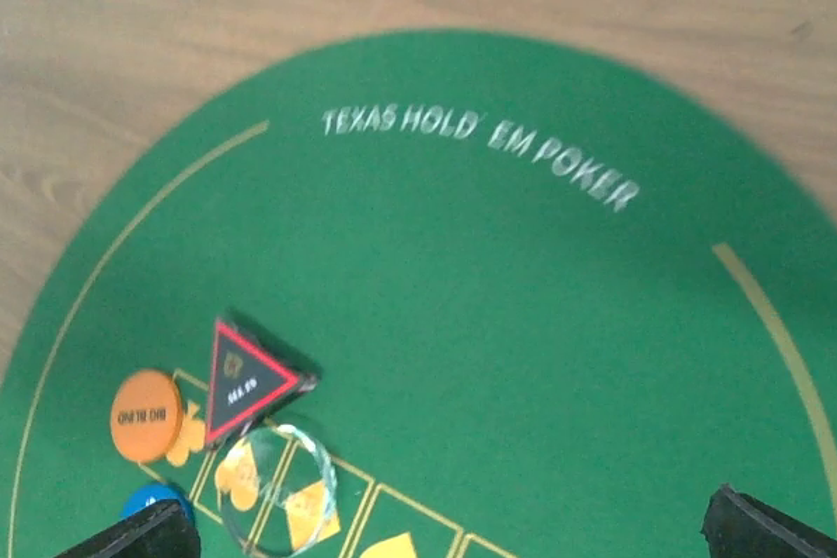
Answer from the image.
### Imagine wiping the image blank with a sideways stroke beginning at the left border. Does the orange disc vanish ahead of the centre point?
Yes.

### Should the gripper head right in the camera's view if it wants to get sideways closer to the orange disc?
No.

